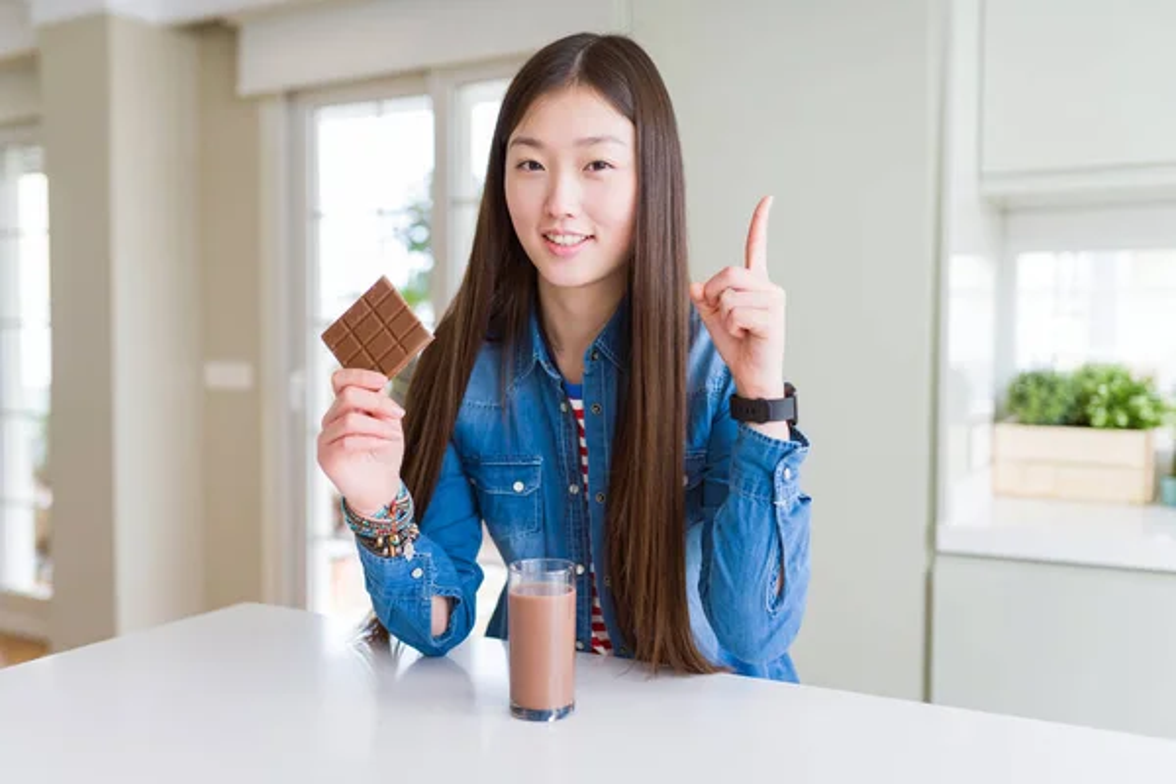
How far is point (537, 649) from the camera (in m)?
0.976
